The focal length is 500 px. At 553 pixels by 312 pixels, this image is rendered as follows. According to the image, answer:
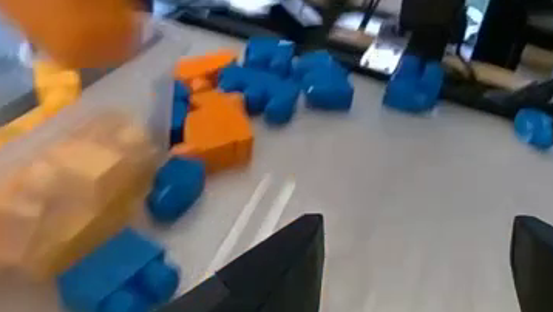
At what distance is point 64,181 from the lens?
0.385 metres

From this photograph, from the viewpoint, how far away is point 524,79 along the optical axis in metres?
0.762

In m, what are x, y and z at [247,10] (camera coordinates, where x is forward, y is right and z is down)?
(0.827, -0.043, -0.237)

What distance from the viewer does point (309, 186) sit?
51.3 cm

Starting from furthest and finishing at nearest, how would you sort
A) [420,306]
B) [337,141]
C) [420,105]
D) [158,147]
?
[420,105] > [337,141] > [158,147] > [420,306]

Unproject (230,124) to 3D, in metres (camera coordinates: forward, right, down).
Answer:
(0.533, -0.045, -0.033)

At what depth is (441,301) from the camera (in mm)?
410

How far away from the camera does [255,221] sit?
1.536 feet

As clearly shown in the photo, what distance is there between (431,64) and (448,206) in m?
0.240

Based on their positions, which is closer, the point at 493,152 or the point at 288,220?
the point at 288,220

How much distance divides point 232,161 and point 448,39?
0.346 meters

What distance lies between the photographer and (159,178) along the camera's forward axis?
457mm

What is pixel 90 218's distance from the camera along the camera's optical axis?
40.2cm

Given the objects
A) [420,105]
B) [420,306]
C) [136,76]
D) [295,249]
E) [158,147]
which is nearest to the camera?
[295,249]

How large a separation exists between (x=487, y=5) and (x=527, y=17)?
0.263ft

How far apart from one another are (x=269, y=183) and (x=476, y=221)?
217 mm

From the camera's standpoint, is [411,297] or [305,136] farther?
[305,136]

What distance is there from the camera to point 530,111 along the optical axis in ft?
2.079

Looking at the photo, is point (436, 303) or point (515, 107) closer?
point (436, 303)

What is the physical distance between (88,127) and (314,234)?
27.6 centimetres

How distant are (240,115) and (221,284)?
1.569 ft

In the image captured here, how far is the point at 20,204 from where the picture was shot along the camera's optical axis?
0.349m

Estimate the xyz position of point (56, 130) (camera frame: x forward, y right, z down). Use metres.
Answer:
(0.305, -0.122, -0.014)
